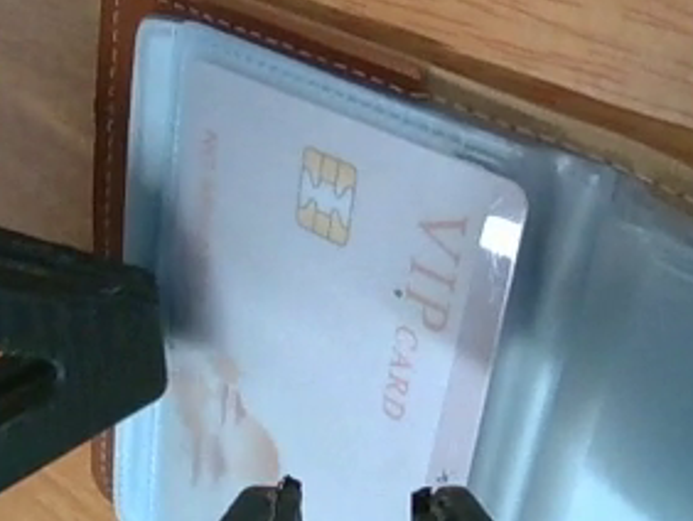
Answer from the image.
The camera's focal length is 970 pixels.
Prompt: checking depth order, the spot at x=318, y=185 or the spot at x=119, y=47 nearer the camera?
Response: spot at x=318, y=185

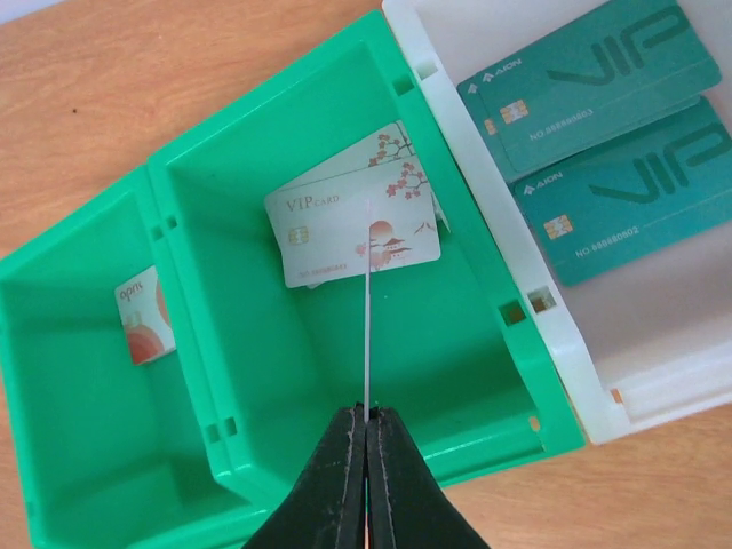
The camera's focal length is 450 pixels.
Prompt: checking depth order, the spot at x=577, y=243 or the spot at x=37, y=84 nearer the camera?
Response: spot at x=577, y=243

